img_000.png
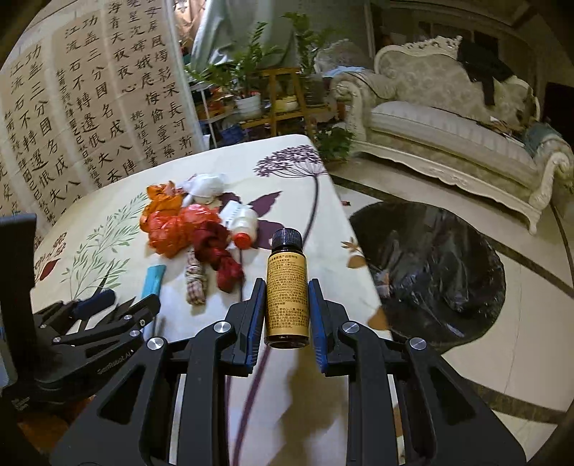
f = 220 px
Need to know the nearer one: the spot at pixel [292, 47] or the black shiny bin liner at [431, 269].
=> The black shiny bin liner at [431, 269]
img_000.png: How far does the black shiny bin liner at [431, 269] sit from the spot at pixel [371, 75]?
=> 172cm
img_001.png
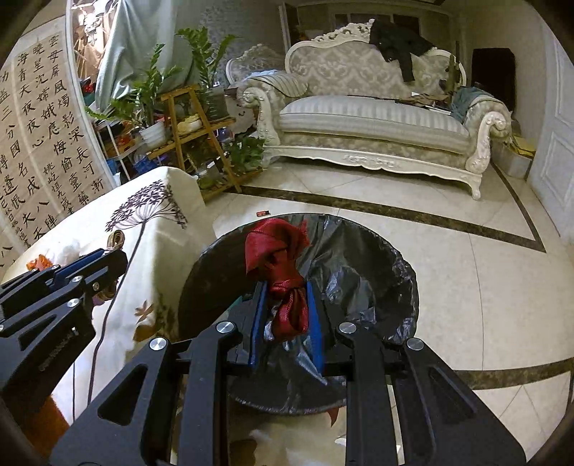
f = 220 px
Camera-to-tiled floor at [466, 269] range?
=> 78cm
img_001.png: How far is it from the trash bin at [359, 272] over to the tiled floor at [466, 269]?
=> 89cm
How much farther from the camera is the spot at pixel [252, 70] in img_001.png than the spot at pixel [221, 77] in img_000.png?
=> 149cm
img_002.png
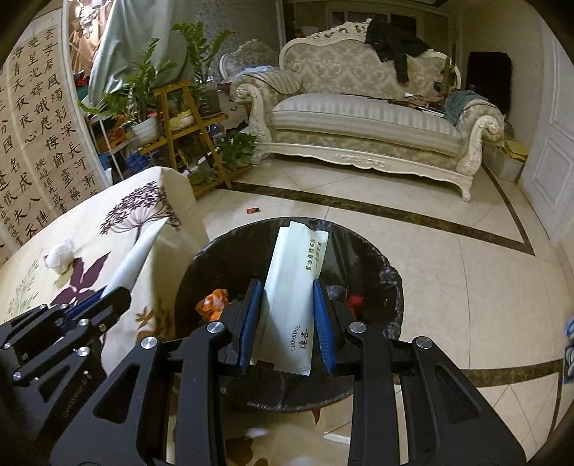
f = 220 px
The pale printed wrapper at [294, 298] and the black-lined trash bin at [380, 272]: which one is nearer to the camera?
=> The pale printed wrapper
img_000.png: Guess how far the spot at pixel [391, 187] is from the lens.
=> 133cm
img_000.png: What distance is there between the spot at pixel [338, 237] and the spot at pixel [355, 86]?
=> 152cm
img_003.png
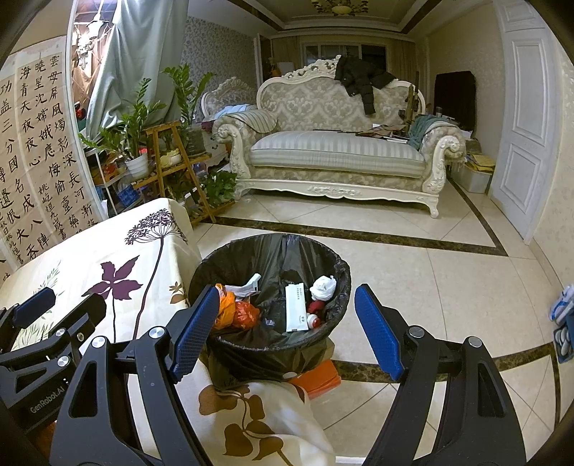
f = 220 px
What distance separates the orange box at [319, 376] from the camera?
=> 51cm
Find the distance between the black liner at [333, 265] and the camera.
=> 40cm
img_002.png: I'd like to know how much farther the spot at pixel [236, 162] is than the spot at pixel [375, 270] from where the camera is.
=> 107cm
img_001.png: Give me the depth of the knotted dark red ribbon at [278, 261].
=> 12cm
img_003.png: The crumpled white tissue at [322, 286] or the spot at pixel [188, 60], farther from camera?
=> The spot at pixel [188, 60]
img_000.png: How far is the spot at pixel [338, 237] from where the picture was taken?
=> 21cm
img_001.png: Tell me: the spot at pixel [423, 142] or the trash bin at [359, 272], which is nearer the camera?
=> The trash bin at [359, 272]
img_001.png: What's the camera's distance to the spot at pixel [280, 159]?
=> 172cm
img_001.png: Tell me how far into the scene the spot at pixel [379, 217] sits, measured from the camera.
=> 112cm
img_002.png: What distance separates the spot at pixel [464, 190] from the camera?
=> 115cm
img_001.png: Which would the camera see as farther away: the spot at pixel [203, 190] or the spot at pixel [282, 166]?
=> The spot at pixel [282, 166]
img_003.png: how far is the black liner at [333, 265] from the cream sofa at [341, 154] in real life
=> 118cm
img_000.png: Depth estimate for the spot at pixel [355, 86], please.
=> 125cm
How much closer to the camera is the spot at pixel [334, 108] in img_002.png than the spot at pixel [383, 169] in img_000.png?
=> 31cm
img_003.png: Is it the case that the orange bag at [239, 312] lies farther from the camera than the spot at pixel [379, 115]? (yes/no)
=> No
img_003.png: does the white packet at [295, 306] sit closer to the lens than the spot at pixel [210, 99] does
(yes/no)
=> Yes
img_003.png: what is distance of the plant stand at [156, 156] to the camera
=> 108cm
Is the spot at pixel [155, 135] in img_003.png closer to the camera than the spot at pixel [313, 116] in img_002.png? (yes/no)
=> Yes
